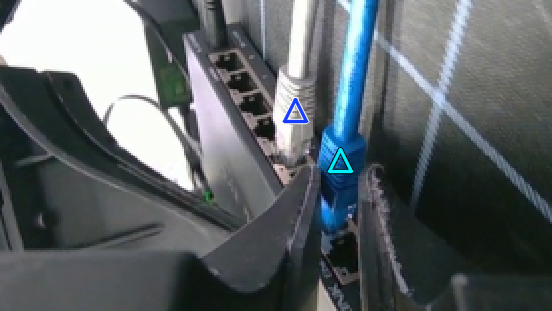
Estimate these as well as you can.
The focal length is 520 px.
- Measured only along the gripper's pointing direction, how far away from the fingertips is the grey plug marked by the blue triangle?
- 2.3 cm.
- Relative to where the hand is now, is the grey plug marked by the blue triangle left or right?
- Left.
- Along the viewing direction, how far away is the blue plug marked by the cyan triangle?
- 14.2 cm.
